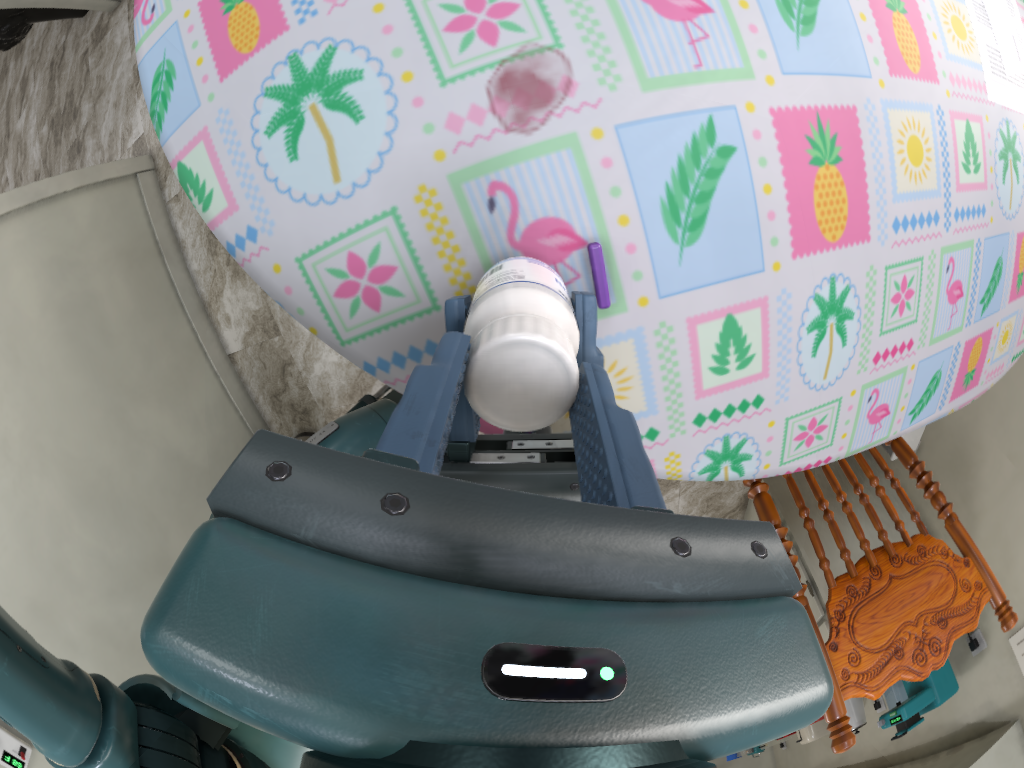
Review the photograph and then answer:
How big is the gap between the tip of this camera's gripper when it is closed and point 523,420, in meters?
0.020

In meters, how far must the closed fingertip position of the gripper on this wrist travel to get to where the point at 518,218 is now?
0.124

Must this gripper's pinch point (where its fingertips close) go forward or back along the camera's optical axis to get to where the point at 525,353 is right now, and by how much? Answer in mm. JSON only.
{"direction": "back", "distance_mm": 18}

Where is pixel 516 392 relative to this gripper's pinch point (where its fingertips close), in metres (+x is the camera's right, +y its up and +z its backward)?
(-0.002, -0.009, 0.010)

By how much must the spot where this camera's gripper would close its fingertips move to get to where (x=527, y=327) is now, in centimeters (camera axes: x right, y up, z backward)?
(0.2, 1.4, 1.8)

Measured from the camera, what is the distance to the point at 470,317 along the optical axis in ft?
0.543

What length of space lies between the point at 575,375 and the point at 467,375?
3.9 centimetres

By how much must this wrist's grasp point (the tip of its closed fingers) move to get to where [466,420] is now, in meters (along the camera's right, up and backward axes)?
(-0.027, -0.024, -0.046)

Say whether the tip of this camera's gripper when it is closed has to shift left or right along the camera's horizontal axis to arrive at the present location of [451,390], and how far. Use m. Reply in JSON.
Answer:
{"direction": "left", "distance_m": 0.021}

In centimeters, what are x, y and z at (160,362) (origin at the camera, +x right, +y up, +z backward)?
(-108.6, 6.6, -86.4)

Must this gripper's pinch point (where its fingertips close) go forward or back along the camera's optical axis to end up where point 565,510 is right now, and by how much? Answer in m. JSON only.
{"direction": "back", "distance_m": 0.087}

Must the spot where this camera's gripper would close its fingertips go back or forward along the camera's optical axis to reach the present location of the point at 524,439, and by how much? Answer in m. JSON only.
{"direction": "forward", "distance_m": 0.075}

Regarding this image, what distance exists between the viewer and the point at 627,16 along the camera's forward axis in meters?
0.154

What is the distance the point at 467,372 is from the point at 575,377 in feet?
0.126

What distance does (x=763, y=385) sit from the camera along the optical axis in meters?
0.284

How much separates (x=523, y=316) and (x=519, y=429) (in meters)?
0.043

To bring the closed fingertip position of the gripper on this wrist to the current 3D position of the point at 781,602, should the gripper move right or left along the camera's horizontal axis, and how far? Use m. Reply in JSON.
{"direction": "right", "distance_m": 0.047}

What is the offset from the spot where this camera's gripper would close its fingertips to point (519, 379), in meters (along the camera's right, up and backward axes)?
(-0.001, -0.004, 0.013)

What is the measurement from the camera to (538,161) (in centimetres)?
20.9

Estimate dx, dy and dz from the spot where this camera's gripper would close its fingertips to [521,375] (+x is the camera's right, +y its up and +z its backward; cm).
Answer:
(0.0, -0.3, 1.4)
